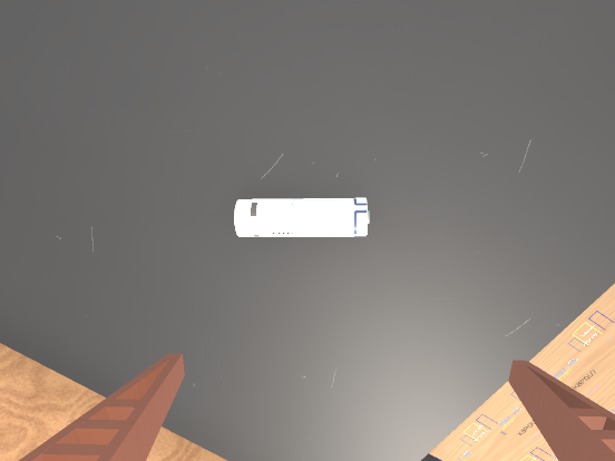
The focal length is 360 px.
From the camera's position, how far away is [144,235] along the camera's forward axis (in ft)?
0.725

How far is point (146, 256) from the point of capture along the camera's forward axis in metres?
0.226

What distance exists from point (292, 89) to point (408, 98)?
0.059 m

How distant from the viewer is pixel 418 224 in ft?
0.673

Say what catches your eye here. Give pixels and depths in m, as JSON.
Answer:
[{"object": "battery", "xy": [302, 217], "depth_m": 0.188}]

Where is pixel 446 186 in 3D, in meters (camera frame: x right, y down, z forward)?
(0.076, -0.024, 0.197)

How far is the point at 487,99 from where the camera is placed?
18.1cm

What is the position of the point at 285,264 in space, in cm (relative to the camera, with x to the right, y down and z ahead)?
(-1.3, 2.1, 22.0)

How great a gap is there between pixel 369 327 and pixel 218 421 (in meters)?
0.135

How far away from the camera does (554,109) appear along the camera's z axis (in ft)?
0.592

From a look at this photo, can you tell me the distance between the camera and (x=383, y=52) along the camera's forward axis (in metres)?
0.179

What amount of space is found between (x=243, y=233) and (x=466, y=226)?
0.125 m

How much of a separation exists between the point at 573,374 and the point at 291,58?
1.262 metres

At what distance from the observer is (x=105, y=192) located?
0.702 feet

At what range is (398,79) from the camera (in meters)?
0.182
